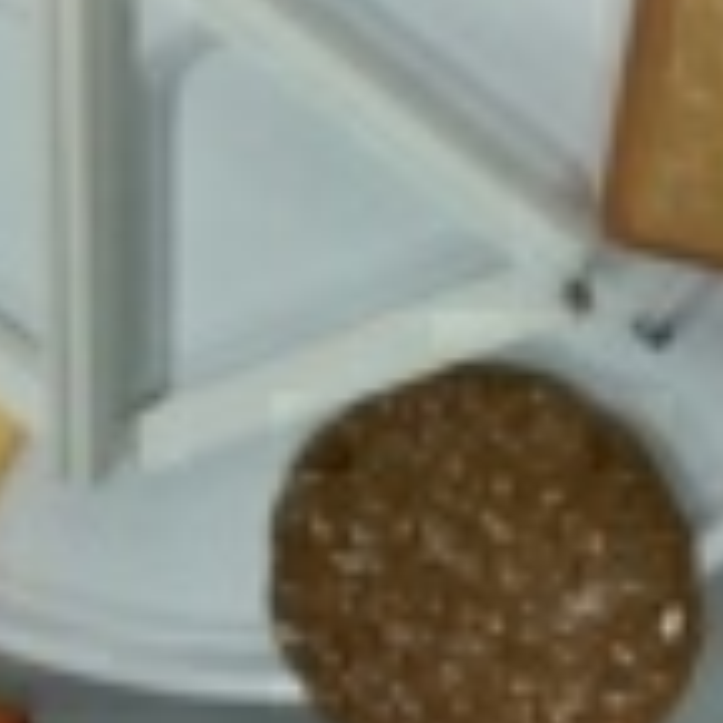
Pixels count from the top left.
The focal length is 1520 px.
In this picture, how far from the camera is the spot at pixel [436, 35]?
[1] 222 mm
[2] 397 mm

1

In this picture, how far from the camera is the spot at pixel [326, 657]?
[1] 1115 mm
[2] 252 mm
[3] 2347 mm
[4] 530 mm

2

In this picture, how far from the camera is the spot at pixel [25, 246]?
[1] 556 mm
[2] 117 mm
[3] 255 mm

3

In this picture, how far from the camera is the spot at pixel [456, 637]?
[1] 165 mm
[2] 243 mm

2

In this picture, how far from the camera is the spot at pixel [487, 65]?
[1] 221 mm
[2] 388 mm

1

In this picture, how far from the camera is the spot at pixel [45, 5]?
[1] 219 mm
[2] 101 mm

1

